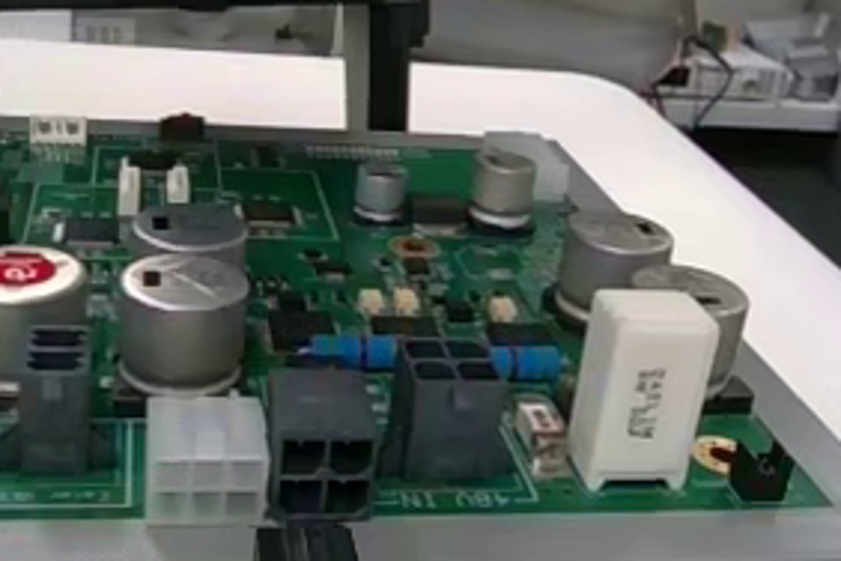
From the camera's view, the space between the black socket at pixel (326, 437) and the white block at pixel (642, 389) lies on which side of the white block at pixel (642, 389), right or left? left
On a mirror-reversed display of this view, which side of the white block at pixel (642, 389) would the black socket at pixel (326, 437) show up on, left or right? right
